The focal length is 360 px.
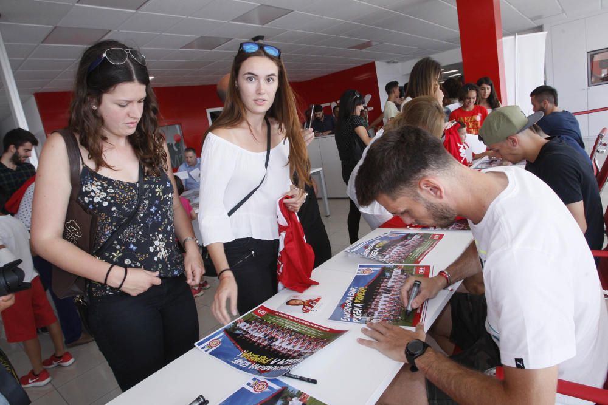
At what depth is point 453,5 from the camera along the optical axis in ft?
20.7

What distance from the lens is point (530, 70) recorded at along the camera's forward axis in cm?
553

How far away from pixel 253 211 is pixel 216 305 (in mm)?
387

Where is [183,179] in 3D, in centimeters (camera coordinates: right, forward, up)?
(-186, 552, 36)

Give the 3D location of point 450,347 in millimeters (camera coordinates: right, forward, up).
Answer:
(590, 1447, -587)

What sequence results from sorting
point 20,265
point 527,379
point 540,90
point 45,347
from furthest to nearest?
1. point 540,90
2. point 45,347
3. point 20,265
4. point 527,379

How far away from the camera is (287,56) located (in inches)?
315

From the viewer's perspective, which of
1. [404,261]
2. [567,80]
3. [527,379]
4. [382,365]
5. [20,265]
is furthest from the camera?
[567,80]

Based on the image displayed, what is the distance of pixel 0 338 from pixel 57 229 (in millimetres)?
3325

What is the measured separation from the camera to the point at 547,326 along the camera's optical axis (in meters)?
0.71

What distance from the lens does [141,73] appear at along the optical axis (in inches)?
44.0

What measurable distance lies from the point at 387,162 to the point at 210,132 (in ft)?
2.24

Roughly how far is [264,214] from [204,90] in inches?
366

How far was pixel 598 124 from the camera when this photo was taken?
28.5 ft

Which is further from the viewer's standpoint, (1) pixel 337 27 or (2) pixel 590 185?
(1) pixel 337 27

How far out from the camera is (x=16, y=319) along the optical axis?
2.23 meters

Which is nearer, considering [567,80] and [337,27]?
[337,27]

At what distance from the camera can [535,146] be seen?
186cm

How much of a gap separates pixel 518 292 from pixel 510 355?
0.14 meters

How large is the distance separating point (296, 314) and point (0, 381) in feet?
2.67

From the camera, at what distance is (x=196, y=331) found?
1.28 meters

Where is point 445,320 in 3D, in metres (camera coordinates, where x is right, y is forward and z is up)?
(0.57, 1.44, -0.48)

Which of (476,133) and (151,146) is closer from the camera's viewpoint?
(151,146)
